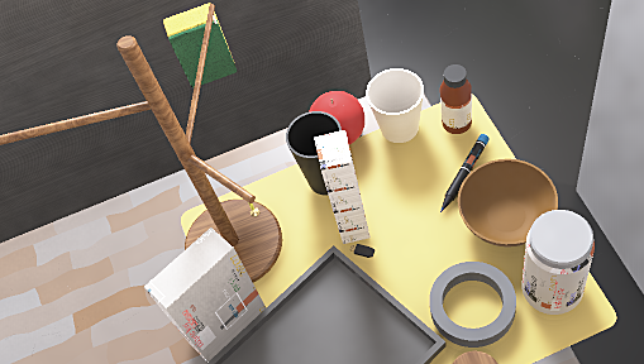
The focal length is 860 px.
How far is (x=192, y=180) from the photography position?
3.365 feet

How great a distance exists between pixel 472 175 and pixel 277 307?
31.1 centimetres

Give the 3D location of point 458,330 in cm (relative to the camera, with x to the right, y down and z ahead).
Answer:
(16.8, 18.3, 104.3)

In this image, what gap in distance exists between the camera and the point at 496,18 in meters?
2.105

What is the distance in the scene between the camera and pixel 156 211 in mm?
1236

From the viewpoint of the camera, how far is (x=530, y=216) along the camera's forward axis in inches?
44.52

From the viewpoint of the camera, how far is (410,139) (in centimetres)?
123.1

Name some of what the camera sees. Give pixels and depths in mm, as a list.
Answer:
- tray (311, 353): 1081 mm

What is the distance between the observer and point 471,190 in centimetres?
114.3

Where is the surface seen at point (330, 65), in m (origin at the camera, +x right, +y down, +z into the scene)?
(0.017, -0.225, 1.663)

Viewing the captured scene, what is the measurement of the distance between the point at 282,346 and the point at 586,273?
388mm

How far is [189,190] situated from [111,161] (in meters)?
0.462

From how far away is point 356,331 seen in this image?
1.086 meters

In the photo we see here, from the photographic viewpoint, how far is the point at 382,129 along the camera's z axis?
3.979 feet
